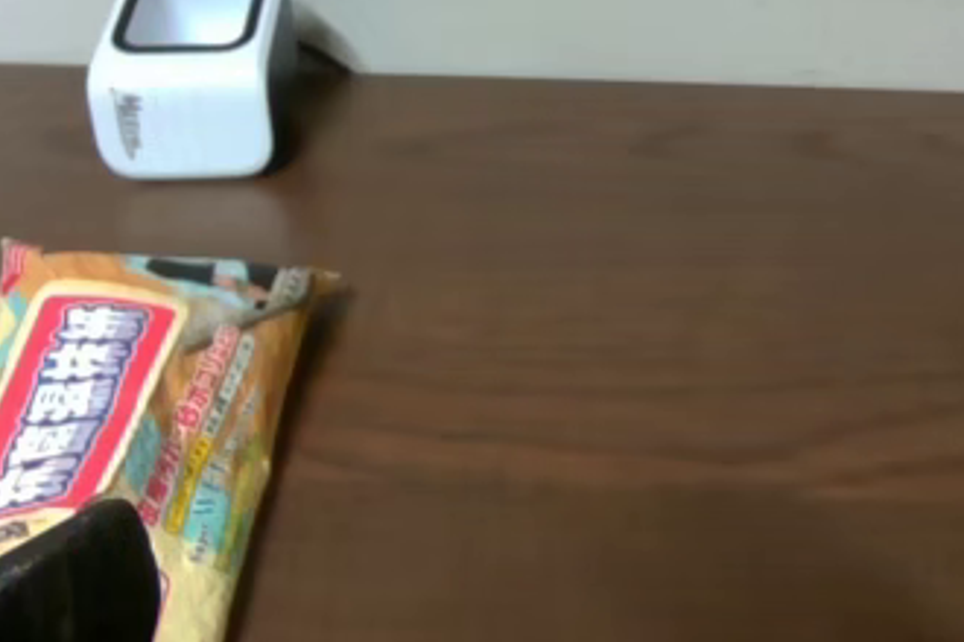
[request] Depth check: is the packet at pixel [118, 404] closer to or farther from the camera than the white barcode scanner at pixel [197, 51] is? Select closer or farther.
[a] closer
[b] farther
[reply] [a]
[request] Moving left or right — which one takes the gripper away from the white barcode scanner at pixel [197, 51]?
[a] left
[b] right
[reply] [b]
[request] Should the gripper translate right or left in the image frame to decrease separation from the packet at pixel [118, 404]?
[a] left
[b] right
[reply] [a]
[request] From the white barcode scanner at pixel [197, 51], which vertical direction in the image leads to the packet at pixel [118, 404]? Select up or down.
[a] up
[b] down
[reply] [b]
